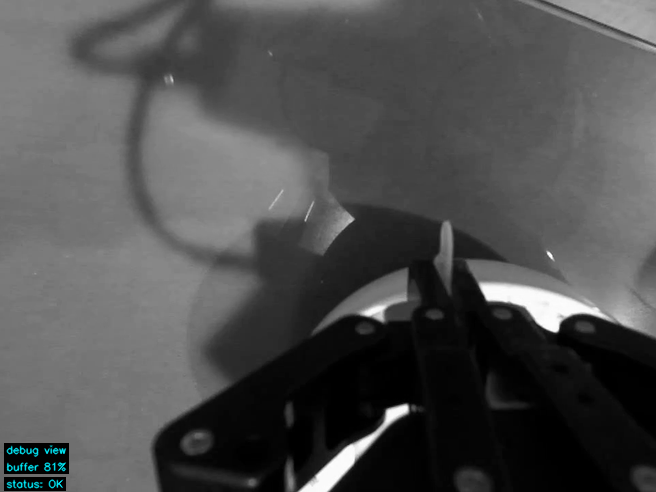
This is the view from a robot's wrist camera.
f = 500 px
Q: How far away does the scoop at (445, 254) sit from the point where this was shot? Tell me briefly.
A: About 177 millimetres.
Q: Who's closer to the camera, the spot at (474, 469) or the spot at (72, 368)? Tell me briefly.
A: The spot at (474, 469) is closer to the camera.
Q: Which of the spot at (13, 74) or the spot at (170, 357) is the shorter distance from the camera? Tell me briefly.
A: The spot at (13, 74) is in front.
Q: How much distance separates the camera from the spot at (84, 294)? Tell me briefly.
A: About 265 millimetres.
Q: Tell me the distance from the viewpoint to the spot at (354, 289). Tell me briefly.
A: About 251 millimetres.
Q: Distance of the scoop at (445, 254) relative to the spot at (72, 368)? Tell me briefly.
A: Around 218 millimetres.
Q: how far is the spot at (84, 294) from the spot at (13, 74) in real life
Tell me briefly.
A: approx 108 millimetres
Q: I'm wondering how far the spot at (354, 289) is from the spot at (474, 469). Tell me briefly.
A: roughly 181 millimetres
